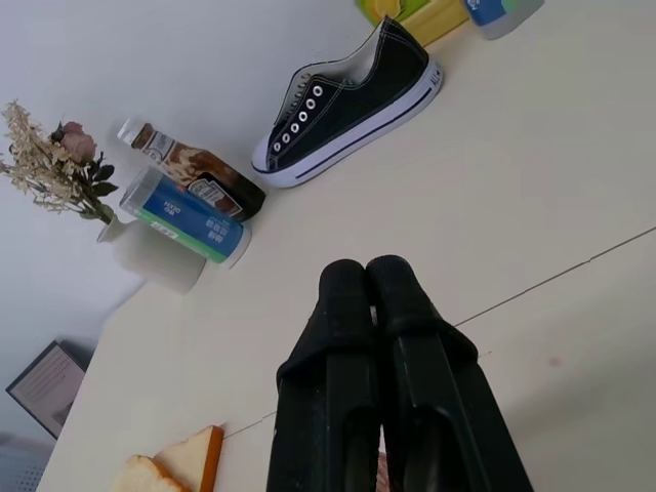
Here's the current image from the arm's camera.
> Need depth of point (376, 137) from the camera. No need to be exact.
16 inches
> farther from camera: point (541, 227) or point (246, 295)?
Point (246, 295)
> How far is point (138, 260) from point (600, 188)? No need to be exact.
21 inches
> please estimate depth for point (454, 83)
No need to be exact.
14 inches
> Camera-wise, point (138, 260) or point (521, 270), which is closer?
Point (521, 270)
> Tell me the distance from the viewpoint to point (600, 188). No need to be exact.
8 inches
